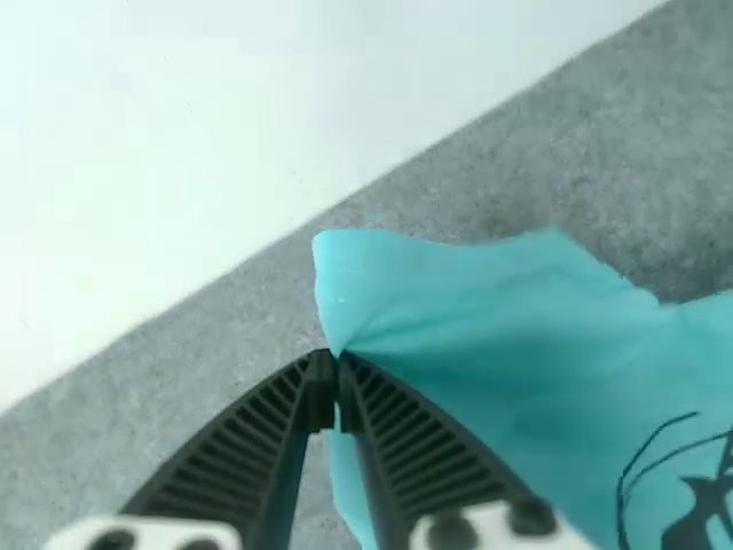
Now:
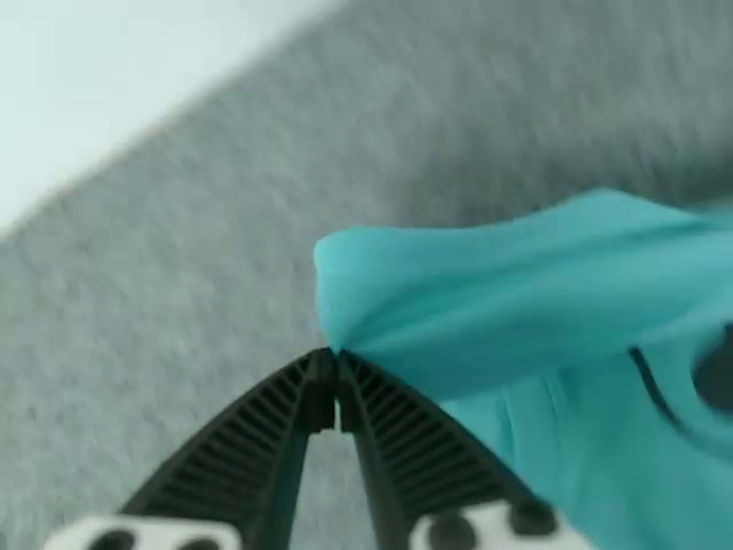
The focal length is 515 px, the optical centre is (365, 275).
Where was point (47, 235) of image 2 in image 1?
[128, 360]
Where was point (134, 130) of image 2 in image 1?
[211, 279]
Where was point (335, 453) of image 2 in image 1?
out of view
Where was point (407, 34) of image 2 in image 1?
[433, 219]
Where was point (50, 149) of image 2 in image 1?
[144, 292]
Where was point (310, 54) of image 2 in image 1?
[357, 229]
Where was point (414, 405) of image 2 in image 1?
on the gripper
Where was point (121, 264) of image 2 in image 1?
[188, 389]
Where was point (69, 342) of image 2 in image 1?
[135, 456]
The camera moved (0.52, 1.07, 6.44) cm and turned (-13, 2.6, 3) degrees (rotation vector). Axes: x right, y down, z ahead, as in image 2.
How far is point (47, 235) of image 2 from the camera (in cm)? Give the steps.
Match in image 1: (128, 360)
Lens distortion: small
Without the rotation = (128, 360) rotated by (13, -2.6, -3) degrees = (104, 256)
Shift in x = 104 - 47 = 57 px
Pixels from centre = 104 - 365 = -261 px
Depth = (focal length * move right - pixels from centre * move ahead) / shift = (515 * 0.52 - (-261) * 6.44) / 57 = (267.8 - (-1680.84)) / 57 = 1948.64 / 57 = 34.2 cm
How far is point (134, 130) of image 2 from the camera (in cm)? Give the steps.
Match in image 1: (211, 279)
Lens distortion: small
Without the rotation = (211, 279) rotated by (13, -2.6, -3) degrees = (179, 169)
Shift in x = 179 - 134 = 45 px
Pixels from centre = 179 - 365 = -186 px
Depth = (focal length * move right - pixels from centre * move ahead) / shift = (515 * 0.52 - (-186) * 6.44) / 45 = (267.8 - (-1197.84)) / 45 = 1465.64 / 45 = 32.6 cm
